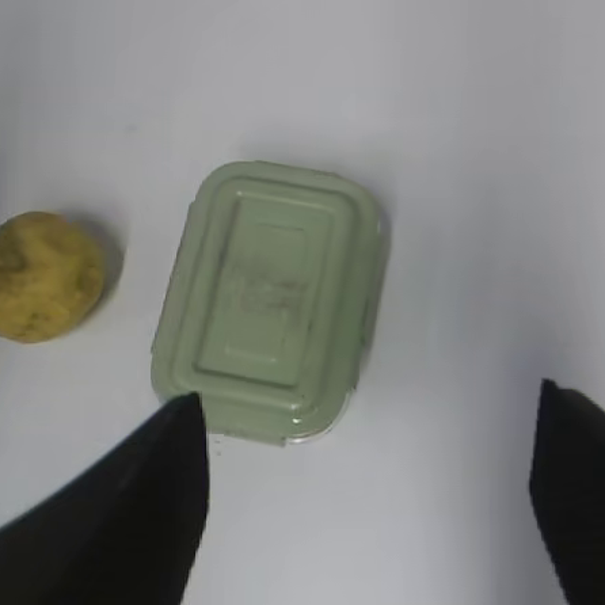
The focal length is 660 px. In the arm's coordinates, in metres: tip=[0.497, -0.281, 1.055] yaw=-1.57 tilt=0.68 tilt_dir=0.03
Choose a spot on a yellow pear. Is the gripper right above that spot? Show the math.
Yellow pear: pixel (27, 278)
Where the gripper would land: (376, 460)
Offset right in the picture ≈ -0.179 m
Offset up in the picture ≈ 0.093 m
Picture right, in the arm's axes = (cos(yaw), sin(yaw)) = (cos(-1.57), sin(-1.57)) = (0.001, -1.000)
Picture up, in the arm's axes = (-sin(yaw), cos(yaw)) = (1.000, 0.001)
Move = offset right · picture right + offset up · picture up = -0.179 · (0.001, -1.000) + 0.093 · (1.000, 0.001) = (0.093, 0.179) m
New position = tip + move = (0.497, -0.281) + (0.093, 0.179) = (0.590, -0.102) m
Length of the move = √(0.093² + 0.179²) = 0.202 m
Lined up (within 0.02 m)? 0.202 ≥ 0.02, so no
